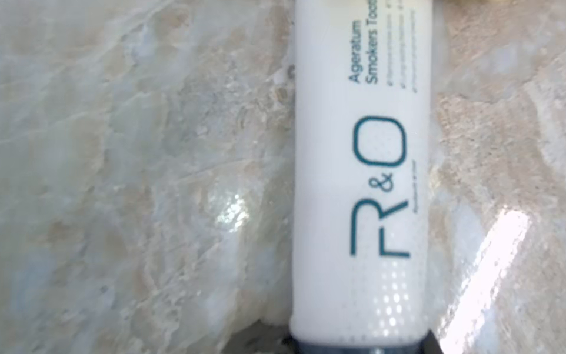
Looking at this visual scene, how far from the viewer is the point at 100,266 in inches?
4.39

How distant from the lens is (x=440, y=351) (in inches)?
3.30

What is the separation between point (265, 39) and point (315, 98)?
0.105 feet

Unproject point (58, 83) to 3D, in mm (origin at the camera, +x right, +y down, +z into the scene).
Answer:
(-58, -25, 118)

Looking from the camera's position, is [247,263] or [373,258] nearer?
[373,258]

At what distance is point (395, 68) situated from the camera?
9.4 centimetres

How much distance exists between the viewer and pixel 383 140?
0.090m

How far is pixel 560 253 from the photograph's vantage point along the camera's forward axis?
108 millimetres

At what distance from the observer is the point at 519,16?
0.117 m

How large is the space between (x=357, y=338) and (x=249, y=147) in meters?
0.055

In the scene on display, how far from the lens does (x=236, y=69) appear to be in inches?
4.59

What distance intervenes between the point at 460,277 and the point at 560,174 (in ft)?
0.148

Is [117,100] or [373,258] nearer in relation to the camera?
[373,258]

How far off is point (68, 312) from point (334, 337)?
6.6 cm

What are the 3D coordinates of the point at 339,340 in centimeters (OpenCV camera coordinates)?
(1.2, 2.9, 8.2)

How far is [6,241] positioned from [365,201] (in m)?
0.087

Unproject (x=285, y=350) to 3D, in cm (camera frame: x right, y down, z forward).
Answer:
(0.2, 3.4, 9.1)

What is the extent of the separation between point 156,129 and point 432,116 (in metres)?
0.079

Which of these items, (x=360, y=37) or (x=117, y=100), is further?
(x=117, y=100)

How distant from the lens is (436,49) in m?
0.116

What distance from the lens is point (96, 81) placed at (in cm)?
11.7
